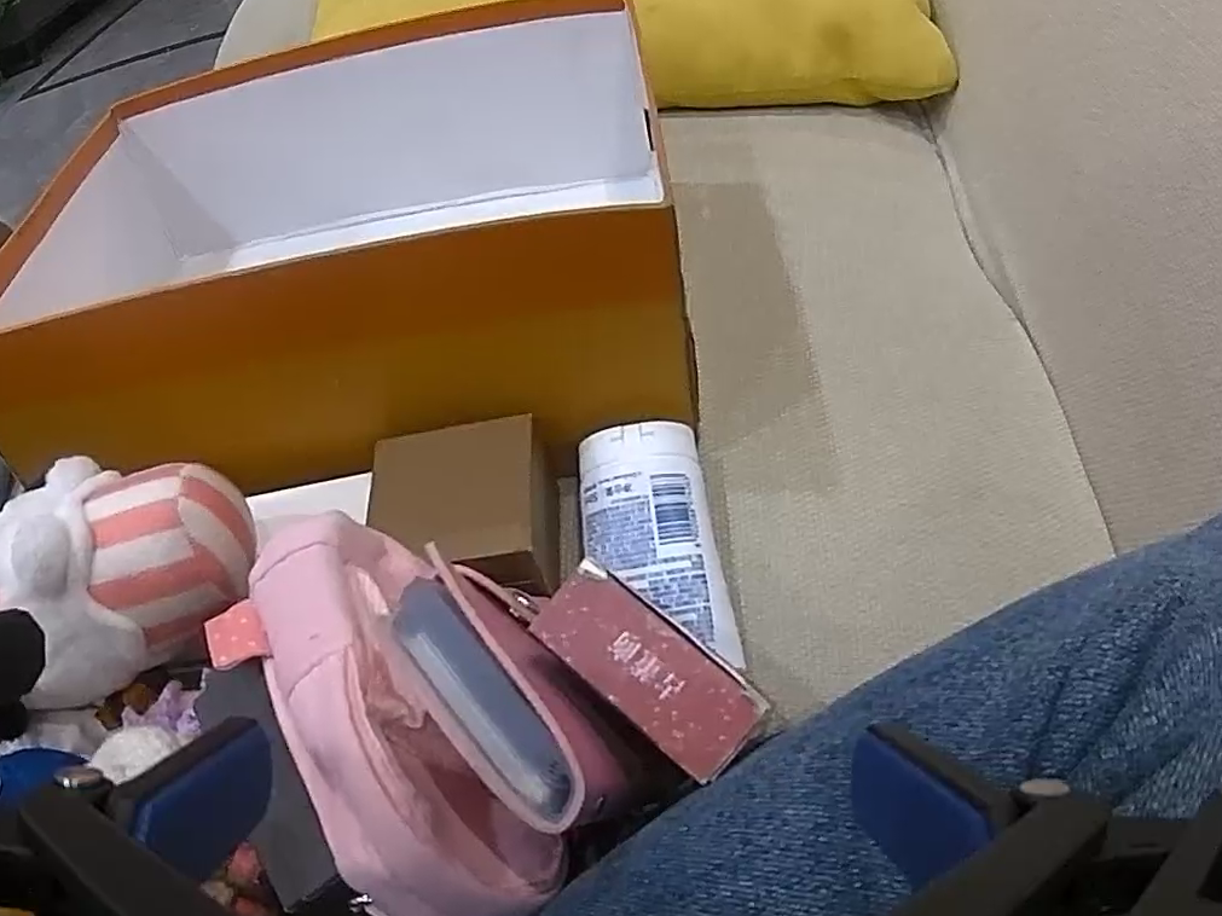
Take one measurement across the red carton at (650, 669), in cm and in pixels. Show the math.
Actual span ≈ 2.2 cm
Edge pixels: (615, 707), (685, 632)
Span in pixels = sqrt((685 - 615)^2 + (707 - 632)^2) = 103 px
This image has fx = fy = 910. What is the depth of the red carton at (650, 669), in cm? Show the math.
Distance = focal length * actual span / span in pixels = 910 * 2.2 / 103 = 19.4 cm
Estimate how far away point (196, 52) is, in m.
2.112
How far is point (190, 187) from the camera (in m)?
0.466
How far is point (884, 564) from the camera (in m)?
0.320
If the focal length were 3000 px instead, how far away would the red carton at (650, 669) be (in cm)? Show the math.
Distance = focal length * actual span / span in pixels = 3000 * 2.2 / 103 = 64.1 cm
